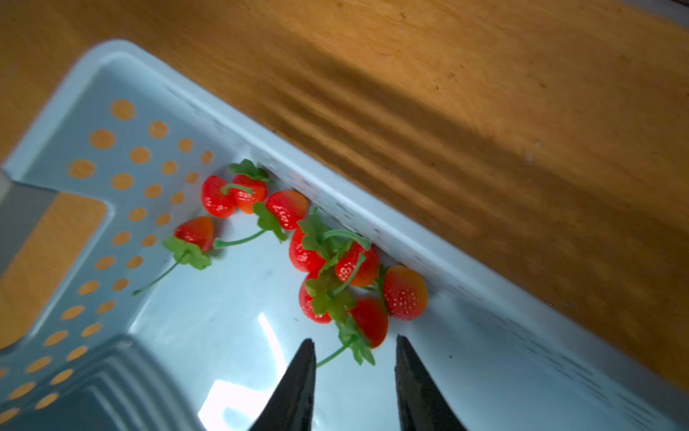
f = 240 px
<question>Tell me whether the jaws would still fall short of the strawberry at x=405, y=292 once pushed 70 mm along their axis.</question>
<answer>No.</answer>
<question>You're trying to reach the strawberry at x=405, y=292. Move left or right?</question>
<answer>Right.</answer>
